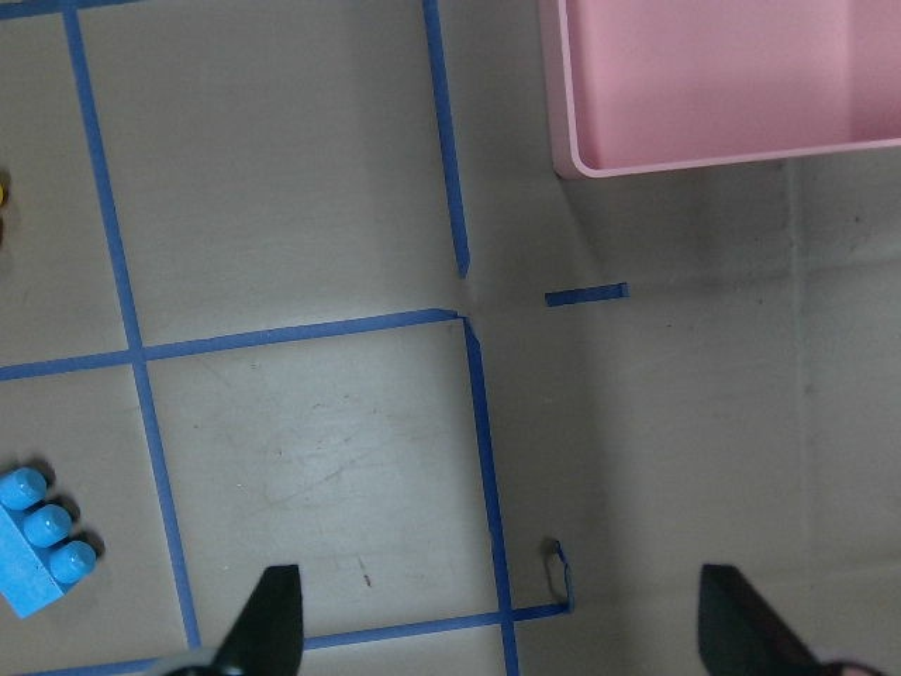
<question>How much left-right adjustment before the fingers are lined up with the blue block? A rough figure will do. Spell it out.</question>
<answer>Left by three hundred eight millimetres.</answer>
<question>How far ahead along the tool axis is the blue block from the TCP? A rough figure will do. Spell it out.</question>
<answer>Two hundred eighty-two millimetres.</answer>
